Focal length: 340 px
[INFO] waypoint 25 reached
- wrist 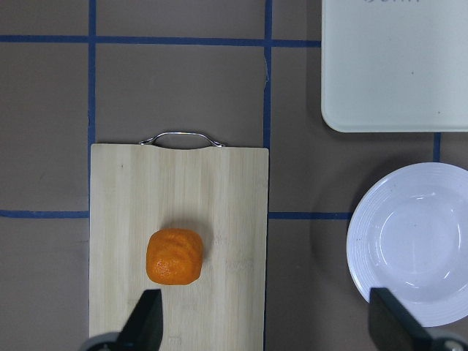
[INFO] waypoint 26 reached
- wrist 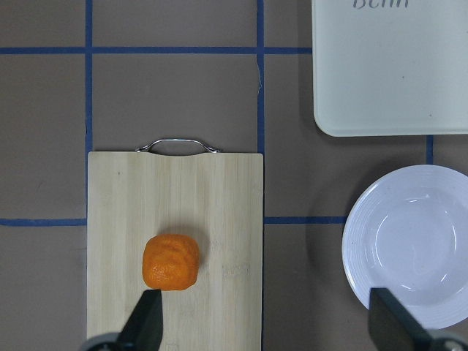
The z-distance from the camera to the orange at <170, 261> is 15.9 inches.
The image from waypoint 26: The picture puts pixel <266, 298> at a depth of 19.0 inches.
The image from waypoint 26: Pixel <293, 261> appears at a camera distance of 19.0 inches.
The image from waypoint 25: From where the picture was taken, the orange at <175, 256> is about 15.8 inches away.
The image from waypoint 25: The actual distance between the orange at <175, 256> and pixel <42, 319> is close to 9.7 inches.
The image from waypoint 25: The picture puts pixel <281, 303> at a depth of 19.0 inches.
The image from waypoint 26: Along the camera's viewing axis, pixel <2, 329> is 19.0 inches out.
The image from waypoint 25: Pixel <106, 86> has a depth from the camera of 18.5 inches.
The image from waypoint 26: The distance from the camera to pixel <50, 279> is 18.9 inches.
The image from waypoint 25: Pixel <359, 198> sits 18.9 inches from the camera.
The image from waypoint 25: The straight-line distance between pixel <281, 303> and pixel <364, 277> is 4.8 inches.
